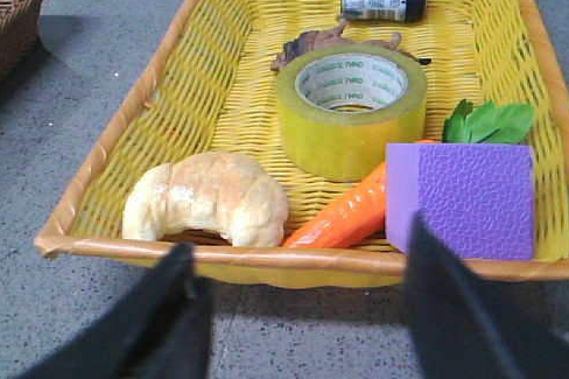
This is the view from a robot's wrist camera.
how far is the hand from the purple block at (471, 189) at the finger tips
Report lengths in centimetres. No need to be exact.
about 19 cm
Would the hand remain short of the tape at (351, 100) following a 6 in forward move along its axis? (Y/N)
Y
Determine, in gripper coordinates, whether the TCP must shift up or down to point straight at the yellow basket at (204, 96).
down
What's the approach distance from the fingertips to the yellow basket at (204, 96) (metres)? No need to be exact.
about 0.36 m
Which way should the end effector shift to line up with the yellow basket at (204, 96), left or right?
left
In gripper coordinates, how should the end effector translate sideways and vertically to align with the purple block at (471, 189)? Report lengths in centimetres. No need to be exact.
9 cm to the right; 6 cm down
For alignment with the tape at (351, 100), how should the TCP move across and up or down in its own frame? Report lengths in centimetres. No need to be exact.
4 cm to the right; 8 cm down
